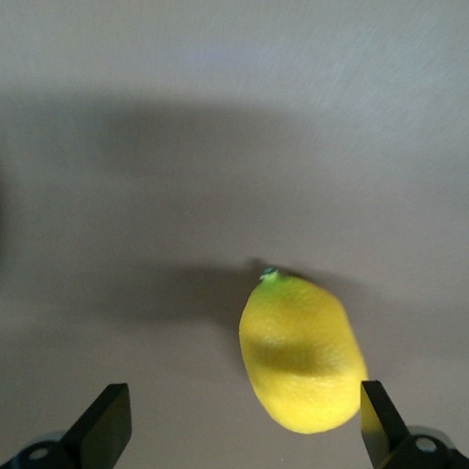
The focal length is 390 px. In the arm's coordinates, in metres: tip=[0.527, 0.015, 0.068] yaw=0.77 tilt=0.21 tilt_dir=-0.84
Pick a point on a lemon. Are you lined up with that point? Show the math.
Lemon: at (302, 355)
Spot straight below the gripper: (249, 354)
Offset right in the picture ≈ 0.025 m
Offset up in the picture ≈ 0.005 m
Picture right, in the arm's axes = (cos(yaw), sin(yaw)) = (cos(0.77), sin(0.77)) = (0.718, 0.696)
Picture up, in the arm's axes = (-sin(yaw), cos(yaw)) = (-0.696, 0.718)
Move = offset right * picture right + offset up * picture up = 0.025 * (0.718, 0.696) + 0.005 * (-0.696, 0.718) = (0.014, 0.021) m
New position = tip + move = (0.527, 0.015) + (0.014, 0.021) = (0.541, 0.036) m
Length of the move = sqrt(0.014^2 + 0.021^2) = 0.025 m
Lined up (within 0.02 m)? 0.025 >= 0.02, so no
